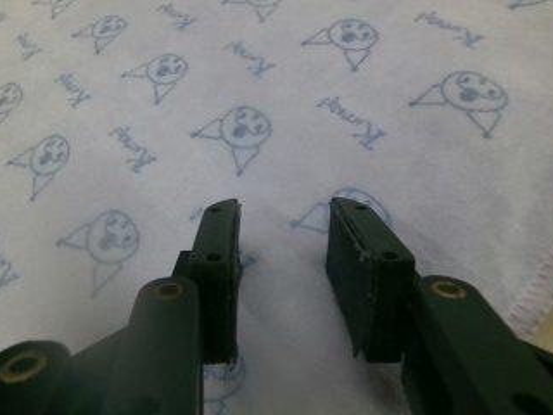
Q: What is the distance between the camera and the surface at (247, 137)?
A: The distance from the camera to the surface at (247, 137) is 149 millimetres.
Q: So how far away from us is the surface at (177, 80) in this picture?
A: The z-distance from the camera to the surface at (177, 80) is 176 millimetres.
Q: In terms of distance from the camera, does the surface at (467, 220) exceed the surface at (256, 132)?
A: no
Q: Which is closer: the surface at (28, 197), the surface at (256, 199)?
A: Looking at the surface at (28, 197) and the surface at (256, 199), what sits nearer the lens is the surface at (256, 199).
Q: How far is the surface at (177, 80) away from the surface at (256, 132)?
A: The distance separating the surface at (177, 80) and the surface at (256, 132) is roughly 56 millimetres.
Q: i need the depth for the surface at (47, 75)
A: Seen from the camera, the surface at (47, 75) lies at a depth of 193 millimetres.
